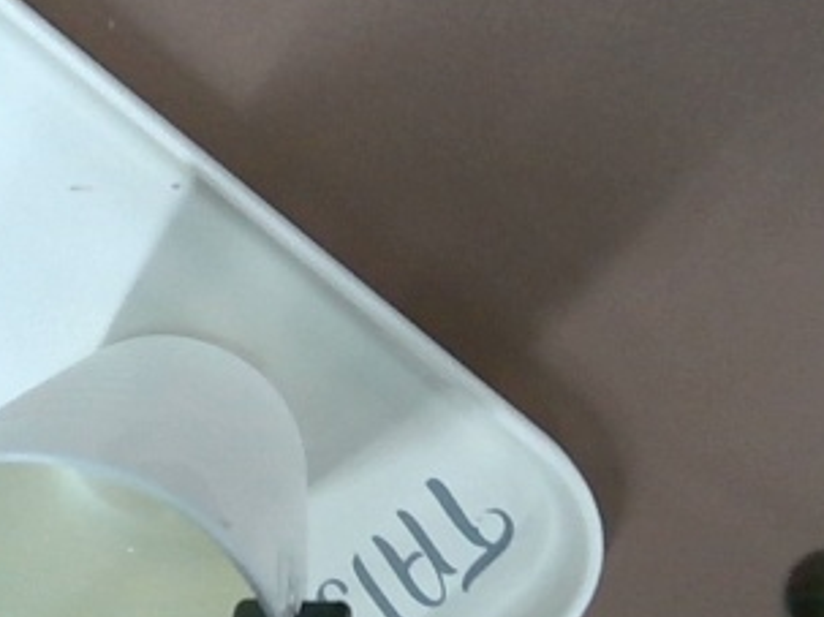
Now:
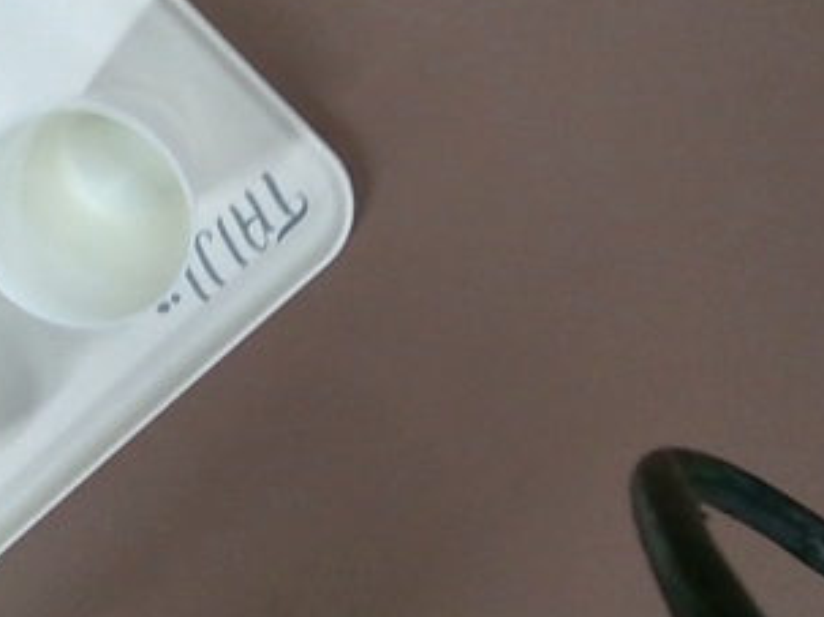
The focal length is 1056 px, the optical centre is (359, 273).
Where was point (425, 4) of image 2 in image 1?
[710, 146]
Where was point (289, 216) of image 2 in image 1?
[482, 546]
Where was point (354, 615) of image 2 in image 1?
out of view
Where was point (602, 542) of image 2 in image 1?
out of view
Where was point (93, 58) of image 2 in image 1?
[108, 305]
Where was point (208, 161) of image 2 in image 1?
[326, 463]
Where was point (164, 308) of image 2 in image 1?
out of view
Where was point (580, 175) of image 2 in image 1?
out of view
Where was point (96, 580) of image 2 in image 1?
out of view
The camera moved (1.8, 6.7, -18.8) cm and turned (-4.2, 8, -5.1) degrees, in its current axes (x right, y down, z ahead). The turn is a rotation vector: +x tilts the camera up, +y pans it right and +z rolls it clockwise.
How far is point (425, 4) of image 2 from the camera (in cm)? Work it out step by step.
Match in image 1: (710, 146)
Lens distortion: small
With the camera's turn undone = (710, 146) rotated by (4.2, -8, 5.1) degrees = (568, 97)
Shift in x = 568 - 425 = 143 px
Pixels from centre = 568 - 359 = 209 px
Depth = (focal length * move right - pixels from centre * move ahead) / shift = (1056 * 1.8 - 209 * (-18.8)) / 143 = (1900.8 - (-3929.2)) / 143 = 5830 / 143 = 40.8 cm
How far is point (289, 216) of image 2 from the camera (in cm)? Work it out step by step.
Match in image 1: (482, 546)
Lens distortion: small
With the camera's turn undone = (482, 546) rotated by (4.2, -8, 5.1) degrees = (313, 467)
Shift in y = 467 - 216 = 251 px
Pixels from centre = 467 - 273 = 194 px
Depth = (focal length * move down - pixels from centre * move ahead) / shift = (1056 * 6.7 - 194 * (-18.8)) / 251 = (7075.2 - (-3647.2)) / 251 = 10722.4 / 251 = 42.7 cm
